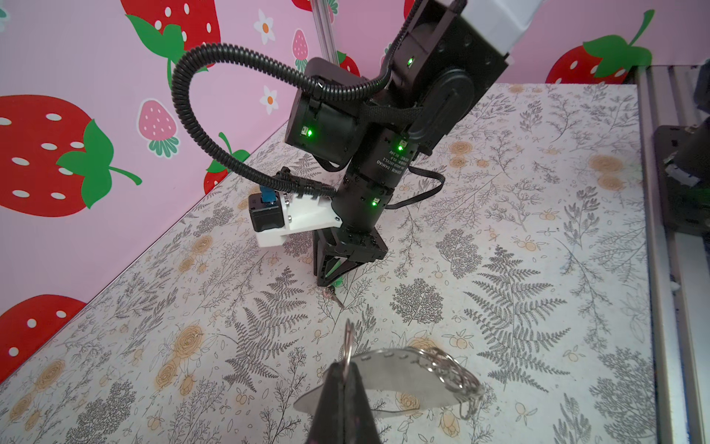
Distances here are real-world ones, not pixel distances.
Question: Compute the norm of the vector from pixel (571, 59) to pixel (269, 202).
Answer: 705 mm

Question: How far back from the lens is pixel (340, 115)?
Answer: 204 mm

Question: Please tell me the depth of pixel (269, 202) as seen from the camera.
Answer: 250 mm

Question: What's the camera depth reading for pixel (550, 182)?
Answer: 374 mm

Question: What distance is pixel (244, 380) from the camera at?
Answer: 299 mm

